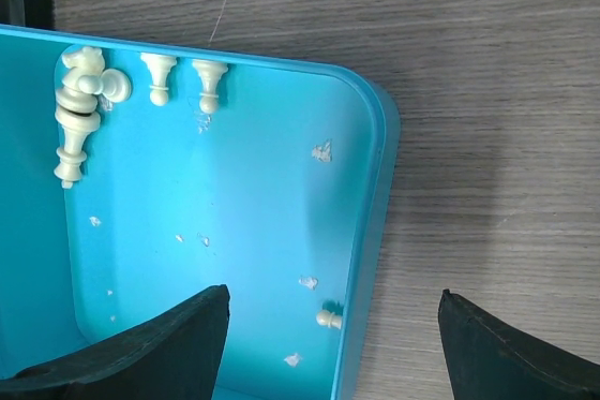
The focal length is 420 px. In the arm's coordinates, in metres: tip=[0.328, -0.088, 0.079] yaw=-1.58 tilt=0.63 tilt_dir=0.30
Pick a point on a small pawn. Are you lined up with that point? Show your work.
Small pawn: pixel (328, 317)
Spot straight below the gripper: (335, 293)
Offset right in the image ≈ -0.017 m
Offset up in the image ≈ -0.036 m
Image right, in the arm's axes = (cos(yaw), sin(yaw)) = (cos(-1.58), sin(-1.58)) = (-0.009, -1.000)
Image up, in the arm's axes = (-sin(yaw), cos(yaw)) = (1.000, -0.009)
Move = offset right * image right + offset up * image up = -0.017 * (-0.009, -1.000) + (-0.036) * (1.000, -0.009) = (-0.036, 0.017) m
Target = tip + move = (0.328, -0.088) + (-0.036, 0.017) = (0.292, -0.071) m
Distance to move = sqrt((-0.036)^2 + 0.017^2) = 0.040 m
Lined up (within 0.02 m)? 0.040 >= 0.02, so no
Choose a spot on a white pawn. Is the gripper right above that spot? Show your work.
White pawn: pixel (211, 71)
Spot straight below the gripper: (335, 293)
Offset right in the image ≈ -0.069 m
Offset up in the image ≈ 0.083 m
Image right, in the arm's axes = (cos(yaw), sin(yaw)) = (cos(-1.58), sin(-1.58)) = (-0.009, -1.000)
Image up, in the arm's axes = (-sin(yaw), cos(yaw)) = (1.000, -0.009)
Move = offset right * image right + offset up * image up = -0.069 * (-0.009, -1.000) + 0.083 * (1.000, -0.009) = (0.084, 0.068) m
Target = tip + move = (0.328, -0.088) + (0.084, 0.068) = (0.412, -0.020) m
Distance to move = sqrt(0.084^2 + 0.068^2) = 0.108 m
Lined up (within 0.02 m)? 0.108 >= 0.02, so no
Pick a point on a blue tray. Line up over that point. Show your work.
Blue tray: pixel (192, 200)
Spot straight below the gripper: (335, 293)
Offset right in the image ≈ -0.092 m
Offset up in the image ≈ 0.021 m
Image right, in the arm's axes = (cos(yaw), sin(yaw)) = (cos(-1.58), sin(-1.58)) = (-0.009, -1.000)
Image up, in the arm's axes = (-sin(yaw), cos(yaw)) = (1.000, -0.009)
Move = offset right * image right + offset up * image up = -0.092 * (-0.009, -1.000) + 0.021 * (1.000, -0.009) = (0.022, 0.092) m
Target = tip + move = (0.328, -0.088) + (0.022, 0.092) = (0.350, 0.004) m
Distance to move = sqrt(0.022^2 + 0.092^2) = 0.095 m
Lined up already (within 0.02 m)? 0.095 >= 0.02, so no
